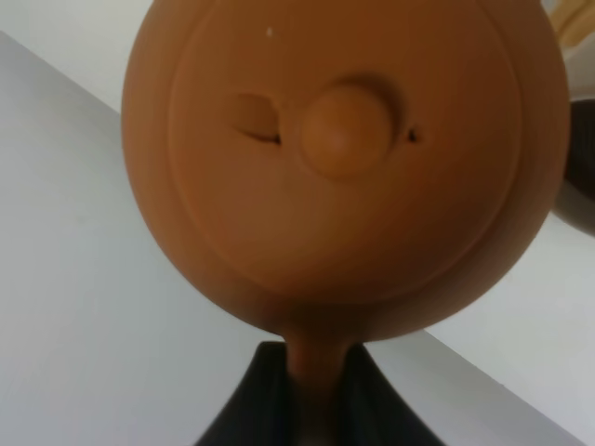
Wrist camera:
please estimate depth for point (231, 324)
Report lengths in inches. About 19.3 in.
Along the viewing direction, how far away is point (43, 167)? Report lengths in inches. About 20.9 in.
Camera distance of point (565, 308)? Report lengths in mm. About 286 mm.
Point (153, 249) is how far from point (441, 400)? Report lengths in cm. About 27.9 cm.
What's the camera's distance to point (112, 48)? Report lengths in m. About 0.445 m.
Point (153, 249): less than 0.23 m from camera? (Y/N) N.
